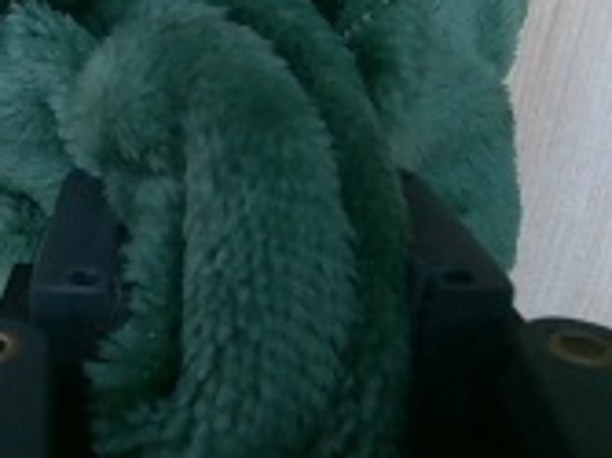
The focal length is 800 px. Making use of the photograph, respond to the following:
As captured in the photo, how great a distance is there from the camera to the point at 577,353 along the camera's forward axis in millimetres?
78

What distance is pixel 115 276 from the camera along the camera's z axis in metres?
0.077

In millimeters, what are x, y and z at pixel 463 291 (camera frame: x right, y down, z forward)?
(14, 6, 78)

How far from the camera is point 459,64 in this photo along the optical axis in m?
0.118

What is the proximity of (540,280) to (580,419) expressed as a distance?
11.4 cm

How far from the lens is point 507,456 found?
0.244 ft

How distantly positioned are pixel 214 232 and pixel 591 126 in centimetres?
13.2

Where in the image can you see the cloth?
(240, 122)

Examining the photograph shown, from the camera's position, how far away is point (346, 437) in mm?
73

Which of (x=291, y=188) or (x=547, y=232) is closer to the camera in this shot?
(x=291, y=188)

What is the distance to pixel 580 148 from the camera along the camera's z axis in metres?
0.183

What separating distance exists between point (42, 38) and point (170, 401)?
46 mm

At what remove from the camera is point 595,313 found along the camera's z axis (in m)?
0.182

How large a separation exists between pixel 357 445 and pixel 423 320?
0.52 inches

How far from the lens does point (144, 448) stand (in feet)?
0.228

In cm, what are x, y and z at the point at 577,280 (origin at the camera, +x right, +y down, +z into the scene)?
(5.5, 1.0, 18.1)

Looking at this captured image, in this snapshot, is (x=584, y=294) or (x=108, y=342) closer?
(x=108, y=342)
